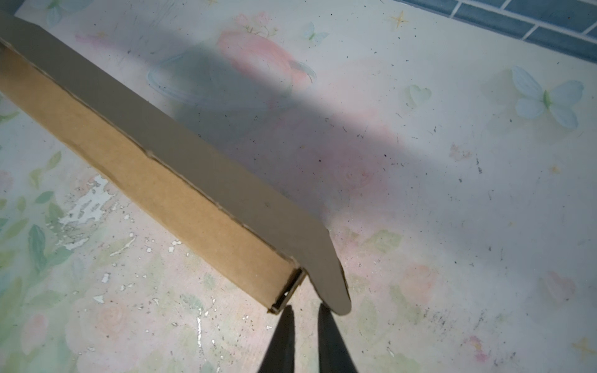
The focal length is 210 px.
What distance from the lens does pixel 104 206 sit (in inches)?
11.95

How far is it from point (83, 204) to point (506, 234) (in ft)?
1.949

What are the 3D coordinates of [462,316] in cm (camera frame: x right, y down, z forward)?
(19.9, 14.2, 26.3)

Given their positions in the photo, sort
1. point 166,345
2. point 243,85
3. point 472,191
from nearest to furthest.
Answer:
point 166,345 < point 472,191 < point 243,85

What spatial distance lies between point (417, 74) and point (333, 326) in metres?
0.384

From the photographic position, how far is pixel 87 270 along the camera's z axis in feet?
0.937

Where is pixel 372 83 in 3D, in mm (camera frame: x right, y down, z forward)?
(110, -166, 335)

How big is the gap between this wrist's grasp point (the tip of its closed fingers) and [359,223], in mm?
211

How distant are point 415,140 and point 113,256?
45.6 cm

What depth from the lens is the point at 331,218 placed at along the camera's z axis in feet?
0.957

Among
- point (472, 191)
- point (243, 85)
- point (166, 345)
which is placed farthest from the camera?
point (243, 85)

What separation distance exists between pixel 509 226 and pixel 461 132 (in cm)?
13.7

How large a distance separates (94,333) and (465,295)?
0.479 metres

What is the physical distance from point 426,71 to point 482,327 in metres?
0.348

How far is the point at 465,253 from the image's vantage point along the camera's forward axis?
10.96 inches

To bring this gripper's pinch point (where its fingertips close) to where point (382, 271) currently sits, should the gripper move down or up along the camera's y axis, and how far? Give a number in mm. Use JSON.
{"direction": "down", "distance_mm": 43}

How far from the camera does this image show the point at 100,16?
37.8 centimetres

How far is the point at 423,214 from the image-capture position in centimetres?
29.0

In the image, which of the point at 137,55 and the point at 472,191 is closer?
the point at 472,191

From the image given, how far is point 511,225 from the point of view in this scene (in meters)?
0.284

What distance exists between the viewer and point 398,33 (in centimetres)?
35.4

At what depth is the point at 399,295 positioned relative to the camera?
26.9 centimetres

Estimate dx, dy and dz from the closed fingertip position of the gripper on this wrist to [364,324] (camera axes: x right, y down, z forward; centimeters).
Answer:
(7.7, 10.1, 16.9)

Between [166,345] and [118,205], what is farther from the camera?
[118,205]

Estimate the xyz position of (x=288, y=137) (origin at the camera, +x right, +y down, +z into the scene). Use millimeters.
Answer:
(-23, -82, 319)

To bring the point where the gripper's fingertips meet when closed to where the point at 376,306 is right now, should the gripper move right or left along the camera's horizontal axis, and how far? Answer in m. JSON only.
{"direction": "right", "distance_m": 0.093}
